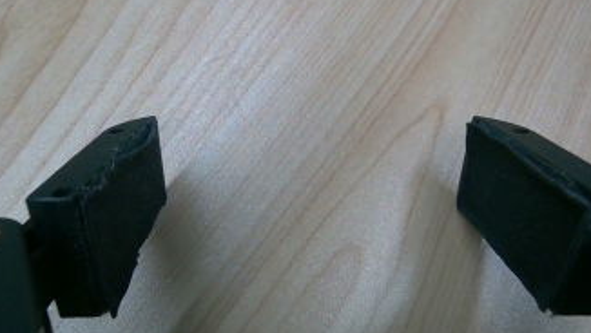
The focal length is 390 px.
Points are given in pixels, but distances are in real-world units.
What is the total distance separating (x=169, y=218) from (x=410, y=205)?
0.062 metres

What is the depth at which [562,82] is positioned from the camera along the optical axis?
0.392ft

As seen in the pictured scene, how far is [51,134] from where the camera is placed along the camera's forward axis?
10.8 cm

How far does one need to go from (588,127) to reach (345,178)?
0.237ft

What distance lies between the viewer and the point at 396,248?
0.099 metres

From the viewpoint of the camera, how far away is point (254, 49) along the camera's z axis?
12.1cm

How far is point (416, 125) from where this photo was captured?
0.369ft

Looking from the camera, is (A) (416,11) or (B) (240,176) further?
(A) (416,11)

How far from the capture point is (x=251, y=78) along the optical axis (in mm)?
117

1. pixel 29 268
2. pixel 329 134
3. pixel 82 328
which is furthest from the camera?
pixel 329 134

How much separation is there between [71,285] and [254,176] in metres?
0.051

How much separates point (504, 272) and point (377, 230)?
0.104 feet

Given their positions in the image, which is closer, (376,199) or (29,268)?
(29,268)

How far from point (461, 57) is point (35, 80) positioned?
0.130 m

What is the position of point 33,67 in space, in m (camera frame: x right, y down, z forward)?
(-0.080, -0.030, 0.116)

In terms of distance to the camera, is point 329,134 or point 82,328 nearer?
point 82,328

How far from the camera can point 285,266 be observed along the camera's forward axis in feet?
0.317

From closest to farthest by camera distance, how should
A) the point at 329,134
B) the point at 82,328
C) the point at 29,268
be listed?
the point at 29,268
the point at 82,328
the point at 329,134

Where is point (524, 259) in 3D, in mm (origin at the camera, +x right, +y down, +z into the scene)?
(42, 17, 73)

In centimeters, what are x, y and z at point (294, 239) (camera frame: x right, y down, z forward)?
(0.0, 1.8, 9.9)

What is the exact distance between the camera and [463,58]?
0.122 m

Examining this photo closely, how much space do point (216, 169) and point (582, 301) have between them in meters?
0.082

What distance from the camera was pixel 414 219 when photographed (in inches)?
4.01
